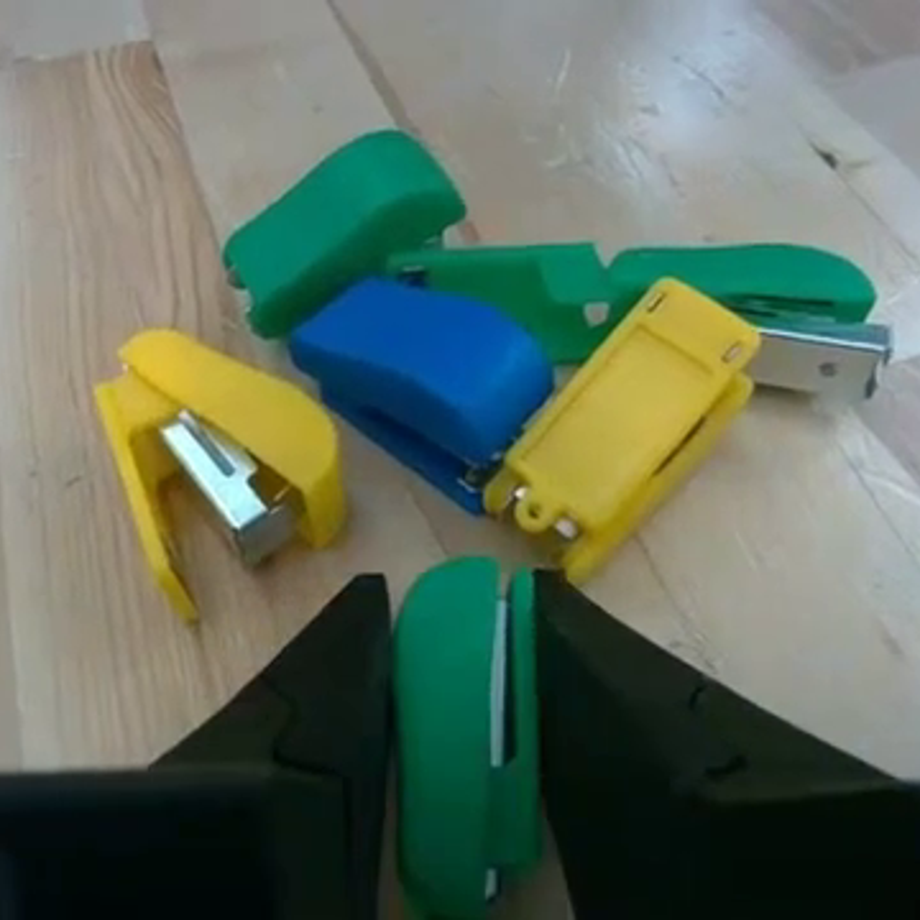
Always grabbing the rightmost remaining item in view, which of the green stapler near (458, 716) or the yellow stapler near (215, 474) gets picked second?
A) the yellow stapler B) the green stapler
A
Does moving the yellow stapler near (215, 474) rightward, as the camera sees it, eat into the gap between it and the blue stapler near (422, 371)?
A) yes B) no
A
Would a line sliding down from the top of the photo reach the green stapler near (458, 716) before the yellow stapler near (215, 474)?
A) yes B) no
B
